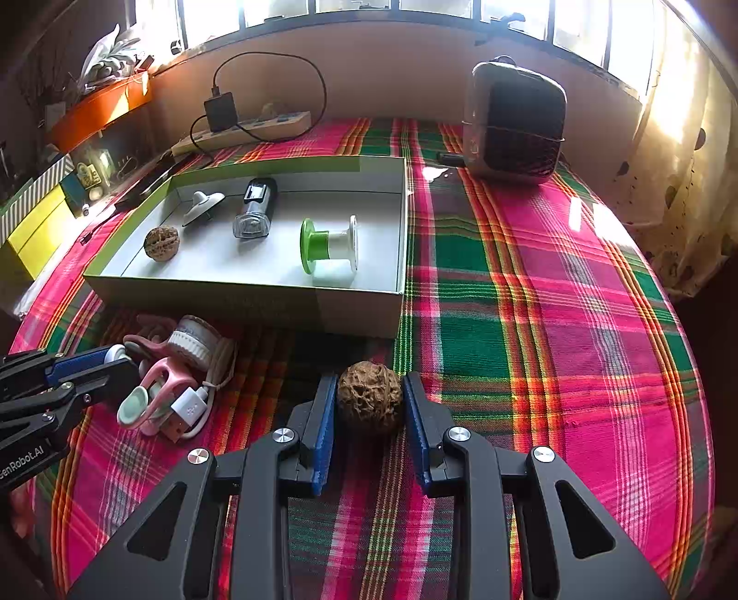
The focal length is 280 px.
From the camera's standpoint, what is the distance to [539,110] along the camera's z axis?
0.187 m

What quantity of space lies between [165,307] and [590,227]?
1.242 ft

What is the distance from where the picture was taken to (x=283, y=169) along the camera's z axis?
218 millimetres

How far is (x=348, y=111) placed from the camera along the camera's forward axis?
1.389ft

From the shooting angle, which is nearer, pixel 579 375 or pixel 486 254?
pixel 579 375

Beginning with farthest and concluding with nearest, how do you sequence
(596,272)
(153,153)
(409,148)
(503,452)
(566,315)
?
(153,153) → (409,148) → (596,272) → (566,315) → (503,452)

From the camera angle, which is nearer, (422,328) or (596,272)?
(422,328)

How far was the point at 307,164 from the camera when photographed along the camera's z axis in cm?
21.4

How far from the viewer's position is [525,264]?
181 mm

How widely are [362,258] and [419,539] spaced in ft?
0.522

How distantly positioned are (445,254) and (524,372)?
95mm

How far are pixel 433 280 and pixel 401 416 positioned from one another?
91 millimetres

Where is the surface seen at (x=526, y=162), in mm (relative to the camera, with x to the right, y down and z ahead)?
(166, -152, 232)

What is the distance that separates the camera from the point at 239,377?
131 millimetres

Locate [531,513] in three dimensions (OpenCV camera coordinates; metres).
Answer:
(0.043, 0.053, 0.051)

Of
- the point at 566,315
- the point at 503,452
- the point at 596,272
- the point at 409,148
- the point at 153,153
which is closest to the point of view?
the point at 503,452

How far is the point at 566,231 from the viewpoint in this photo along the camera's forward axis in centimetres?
21.1

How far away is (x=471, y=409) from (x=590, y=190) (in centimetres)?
38.6

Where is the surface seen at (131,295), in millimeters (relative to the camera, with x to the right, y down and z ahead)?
(-159, -10, 143)

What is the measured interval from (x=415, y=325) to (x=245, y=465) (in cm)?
11.0

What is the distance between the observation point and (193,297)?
13.4 cm

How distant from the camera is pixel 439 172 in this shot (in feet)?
0.881
